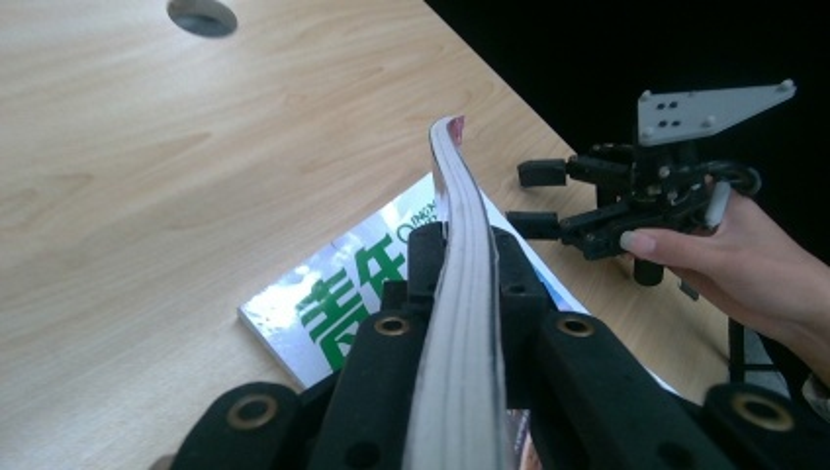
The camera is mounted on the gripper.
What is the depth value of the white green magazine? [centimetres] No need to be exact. approximately 23 cm
